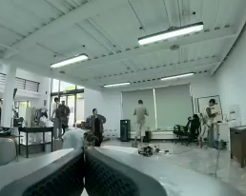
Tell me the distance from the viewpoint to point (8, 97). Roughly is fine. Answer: 324cm
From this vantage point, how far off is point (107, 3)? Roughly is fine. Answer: 179cm
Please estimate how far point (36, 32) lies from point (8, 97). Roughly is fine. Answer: 221cm
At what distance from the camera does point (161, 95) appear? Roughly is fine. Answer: 643cm
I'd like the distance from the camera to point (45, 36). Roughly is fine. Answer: 233cm
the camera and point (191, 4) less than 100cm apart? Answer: No
